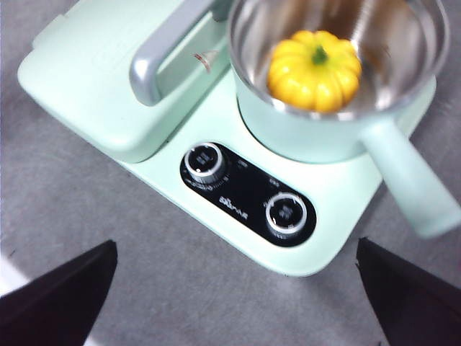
the pumpkin at pixel (315, 70) lateral displacement from the fingertips: Right: 6 cm
the small steamer at pixel (302, 133) side-to-side offset from the fingertips: Right: 5 cm
the pumpkin at pixel (315, 70) forward offset from the jaw tips along the gripper's axis: 17 cm
fingertips to the small steamer at pixel (302, 133) along approach axis: 13 cm
wrist frame vert delta from the gripper axis to the small steamer at pixel (302, 133): Up: 1 cm
